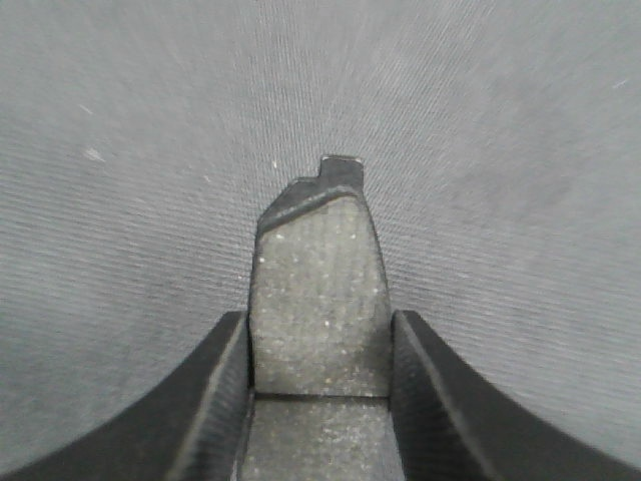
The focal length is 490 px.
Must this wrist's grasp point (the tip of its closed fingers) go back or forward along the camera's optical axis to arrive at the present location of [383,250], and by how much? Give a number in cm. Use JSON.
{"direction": "forward", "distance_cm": 8.1}

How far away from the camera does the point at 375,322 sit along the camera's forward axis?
116 mm

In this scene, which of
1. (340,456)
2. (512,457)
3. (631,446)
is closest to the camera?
(512,457)

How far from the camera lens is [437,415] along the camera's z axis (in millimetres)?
82

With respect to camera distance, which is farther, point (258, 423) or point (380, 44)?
point (380, 44)

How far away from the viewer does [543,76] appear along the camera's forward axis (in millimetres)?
210

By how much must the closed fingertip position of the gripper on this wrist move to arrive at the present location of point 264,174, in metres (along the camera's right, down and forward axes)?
(-0.022, -0.050, 0.082)

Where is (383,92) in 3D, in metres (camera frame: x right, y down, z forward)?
(0.027, -0.055, 0.207)

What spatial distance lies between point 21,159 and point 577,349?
0.24m

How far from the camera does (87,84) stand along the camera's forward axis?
0.20 meters

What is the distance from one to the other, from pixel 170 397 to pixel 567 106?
0.649 ft

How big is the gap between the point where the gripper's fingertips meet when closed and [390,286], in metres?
0.08

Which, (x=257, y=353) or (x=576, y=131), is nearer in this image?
(x=257, y=353)

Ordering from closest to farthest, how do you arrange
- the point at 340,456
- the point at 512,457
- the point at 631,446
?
the point at 512,457 → the point at 340,456 → the point at 631,446

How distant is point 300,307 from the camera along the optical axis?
0.379 feet

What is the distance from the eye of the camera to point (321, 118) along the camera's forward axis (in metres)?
0.20

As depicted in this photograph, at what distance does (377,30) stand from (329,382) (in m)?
0.15

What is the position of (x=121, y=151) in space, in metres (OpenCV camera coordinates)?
(-0.080, -0.029, 0.201)

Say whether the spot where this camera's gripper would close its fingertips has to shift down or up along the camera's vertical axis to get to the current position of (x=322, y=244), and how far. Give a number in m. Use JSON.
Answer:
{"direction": "up", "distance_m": 0.026}

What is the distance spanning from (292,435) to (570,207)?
0.15m

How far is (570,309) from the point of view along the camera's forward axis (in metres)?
0.20

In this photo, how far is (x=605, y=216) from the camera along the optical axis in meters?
0.21

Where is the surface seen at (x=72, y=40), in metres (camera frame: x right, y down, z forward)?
(-0.101, -0.075, 0.204)

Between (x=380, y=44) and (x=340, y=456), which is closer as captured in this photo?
(x=340, y=456)

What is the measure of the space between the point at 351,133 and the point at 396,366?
0.12m

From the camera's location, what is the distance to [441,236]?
0.665 feet

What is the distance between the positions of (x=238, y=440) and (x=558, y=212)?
6.36 inches
